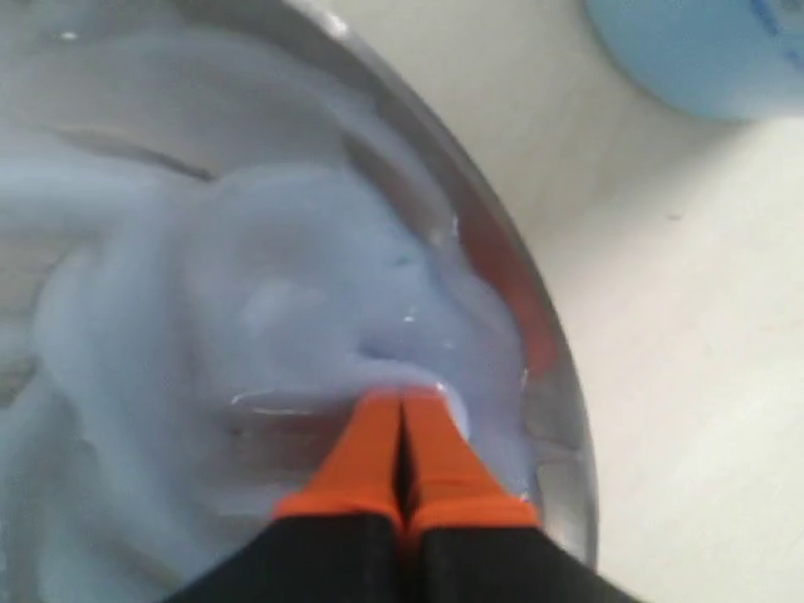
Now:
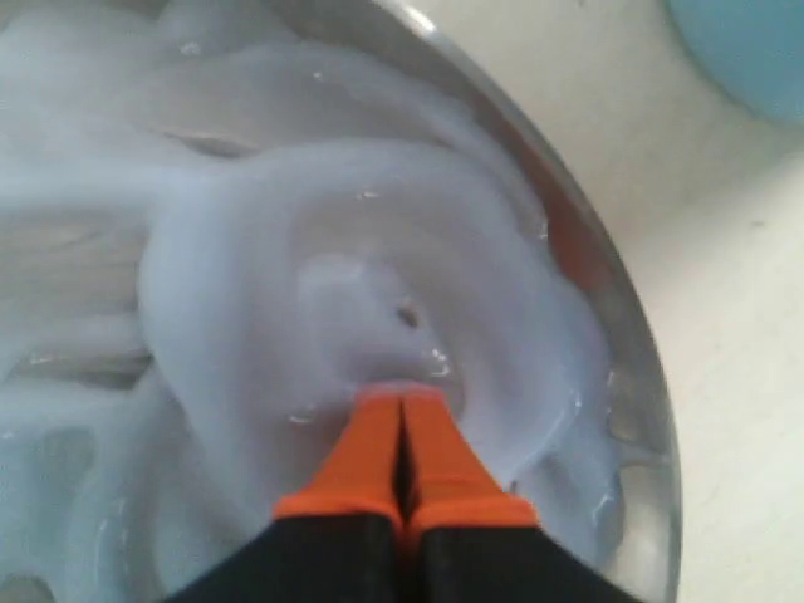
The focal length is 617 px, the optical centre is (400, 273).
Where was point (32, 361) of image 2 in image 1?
out of view
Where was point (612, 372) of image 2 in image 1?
[526, 370]
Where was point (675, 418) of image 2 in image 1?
[590, 415]
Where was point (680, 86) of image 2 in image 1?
[593, 78]
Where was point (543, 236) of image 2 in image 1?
[454, 235]
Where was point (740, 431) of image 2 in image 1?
[656, 426]
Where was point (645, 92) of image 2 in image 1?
[557, 84]
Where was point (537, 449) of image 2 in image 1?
hidden
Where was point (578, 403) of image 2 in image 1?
[491, 403]
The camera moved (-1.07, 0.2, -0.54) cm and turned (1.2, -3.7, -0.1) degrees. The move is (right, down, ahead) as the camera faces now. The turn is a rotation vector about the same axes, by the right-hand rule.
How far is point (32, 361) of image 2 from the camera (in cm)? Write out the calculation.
In image 1: out of view, so can't triangulate
Depth ≈ 10.3 cm
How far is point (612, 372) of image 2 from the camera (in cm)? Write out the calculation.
In image 1: (526, 370)
Lens distortion: small
With the camera's turn undone = (526, 370) rotated by (-1.2, 3.7, 0.1) degrees = (568, 385)
Parallax in x = 568 - 612 = -44 px
Pixels from centre = 568 - 400 = 168 px
Depth = (focal length * move right - pixels from centre * move ahead) / parallax = (617 * (-1.07) - 168 * (-0.54)) / (-44) = (-660.19 - (-90.72)) / (-44) = -569.47 / (-44) = 12.9 cm
